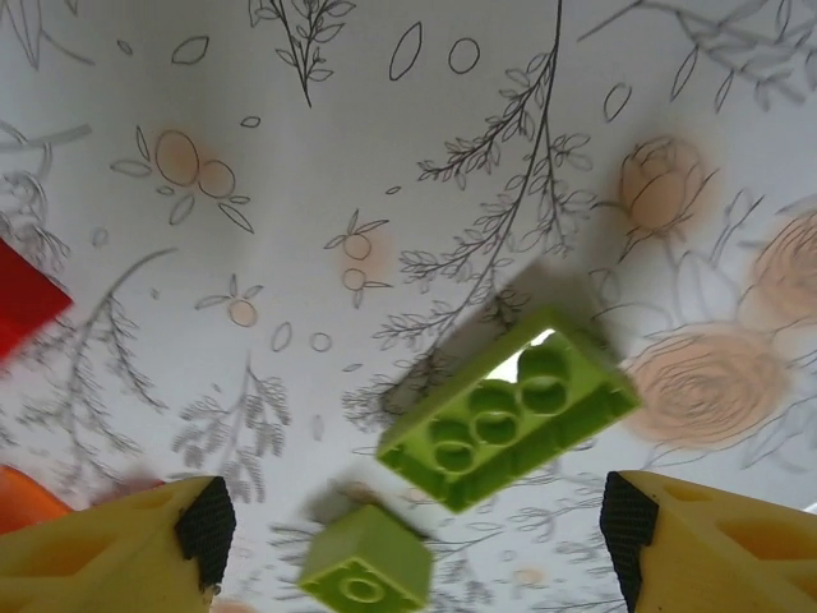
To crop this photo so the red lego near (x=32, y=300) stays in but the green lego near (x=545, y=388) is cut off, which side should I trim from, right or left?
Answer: Right
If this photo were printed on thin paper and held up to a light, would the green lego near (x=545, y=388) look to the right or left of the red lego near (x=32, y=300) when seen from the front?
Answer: Right
